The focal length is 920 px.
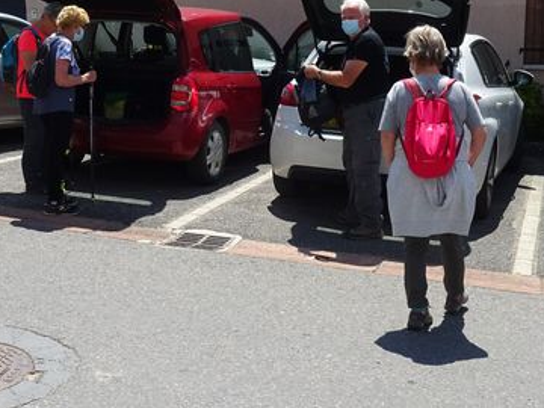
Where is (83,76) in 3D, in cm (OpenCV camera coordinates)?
(-151, -102, 735)

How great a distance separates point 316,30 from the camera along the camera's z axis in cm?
817

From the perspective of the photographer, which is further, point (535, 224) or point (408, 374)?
point (535, 224)

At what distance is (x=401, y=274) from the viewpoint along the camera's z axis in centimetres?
633

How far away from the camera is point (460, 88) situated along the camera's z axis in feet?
17.1

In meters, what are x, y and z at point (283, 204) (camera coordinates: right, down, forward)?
(0.10, 0.01, 8.24)

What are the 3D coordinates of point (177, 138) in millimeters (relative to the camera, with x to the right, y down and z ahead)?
(-849, -592, 8268)

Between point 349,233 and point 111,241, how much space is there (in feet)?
6.01

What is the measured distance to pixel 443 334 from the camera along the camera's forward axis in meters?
5.18

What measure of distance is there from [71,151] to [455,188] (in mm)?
4597

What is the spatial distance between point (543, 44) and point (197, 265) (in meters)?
7.31

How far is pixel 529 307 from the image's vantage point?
224 inches

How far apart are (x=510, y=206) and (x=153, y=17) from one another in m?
3.73

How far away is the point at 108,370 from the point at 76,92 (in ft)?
15.6

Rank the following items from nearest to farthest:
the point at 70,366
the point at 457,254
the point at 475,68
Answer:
1. the point at 70,366
2. the point at 457,254
3. the point at 475,68

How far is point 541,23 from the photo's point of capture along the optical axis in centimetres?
1189

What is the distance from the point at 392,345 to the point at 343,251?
1930 mm

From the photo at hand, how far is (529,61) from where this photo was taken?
39.4ft

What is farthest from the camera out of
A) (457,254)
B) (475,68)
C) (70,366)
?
(475,68)

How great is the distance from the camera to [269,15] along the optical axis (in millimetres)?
13133

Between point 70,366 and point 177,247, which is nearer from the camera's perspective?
point 70,366

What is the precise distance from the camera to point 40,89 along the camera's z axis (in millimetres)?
7388
